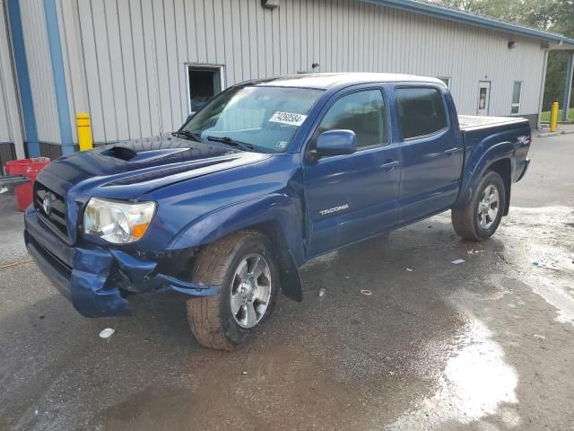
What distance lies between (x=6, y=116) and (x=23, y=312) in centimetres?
661

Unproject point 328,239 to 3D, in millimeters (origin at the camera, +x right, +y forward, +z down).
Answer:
(333, 3771, 190)

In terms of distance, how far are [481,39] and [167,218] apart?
57.4ft

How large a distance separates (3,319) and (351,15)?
36.1ft

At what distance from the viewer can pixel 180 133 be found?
4.25 meters

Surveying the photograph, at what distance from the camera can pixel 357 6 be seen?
12258 millimetres

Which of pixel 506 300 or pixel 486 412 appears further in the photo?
pixel 506 300

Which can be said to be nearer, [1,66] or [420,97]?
[420,97]

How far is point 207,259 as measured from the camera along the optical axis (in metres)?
2.99

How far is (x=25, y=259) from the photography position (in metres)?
5.12

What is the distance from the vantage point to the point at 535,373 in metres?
3.01

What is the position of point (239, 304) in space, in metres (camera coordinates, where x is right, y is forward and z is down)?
(-0.33, 3.29, 0.62)

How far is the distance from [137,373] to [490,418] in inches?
83.7

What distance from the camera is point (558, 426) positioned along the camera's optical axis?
2527mm

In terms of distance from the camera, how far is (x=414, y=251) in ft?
17.7

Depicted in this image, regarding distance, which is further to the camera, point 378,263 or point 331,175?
point 378,263

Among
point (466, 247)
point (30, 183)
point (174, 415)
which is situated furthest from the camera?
point (30, 183)

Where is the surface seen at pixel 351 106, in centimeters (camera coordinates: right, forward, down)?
(54, 396, -91)

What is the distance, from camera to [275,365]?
3113 millimetres

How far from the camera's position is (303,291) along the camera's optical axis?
434cm

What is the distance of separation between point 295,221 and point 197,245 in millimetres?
854

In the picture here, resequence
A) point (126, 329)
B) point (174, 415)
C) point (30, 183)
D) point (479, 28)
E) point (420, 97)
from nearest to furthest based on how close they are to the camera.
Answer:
point (174, 415)
point (126, 329)
point (420, 97)
point (30, 183)
point (479, 28)

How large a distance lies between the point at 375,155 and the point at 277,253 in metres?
1.27
